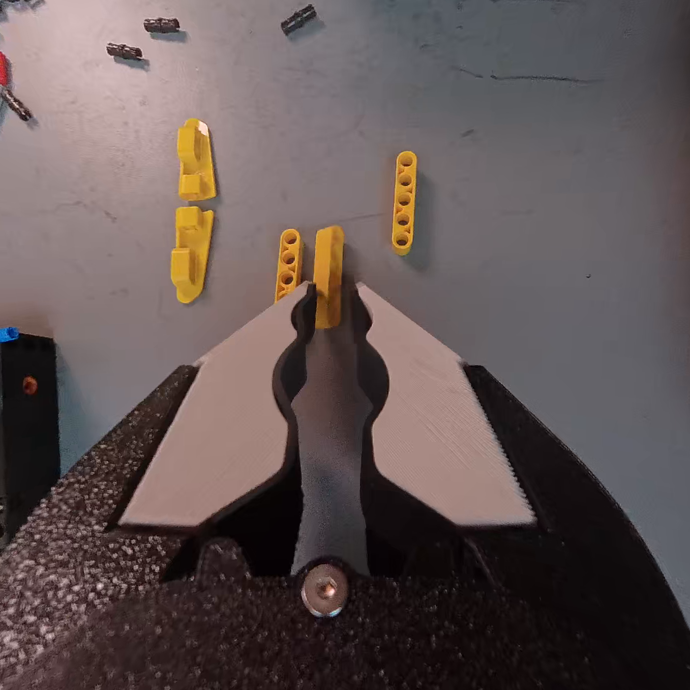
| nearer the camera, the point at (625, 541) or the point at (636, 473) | The point at (625, 541) |
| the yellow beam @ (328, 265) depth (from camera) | 0.153 metres |
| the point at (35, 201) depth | 0.178 metres |
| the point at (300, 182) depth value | 0.168 metres |
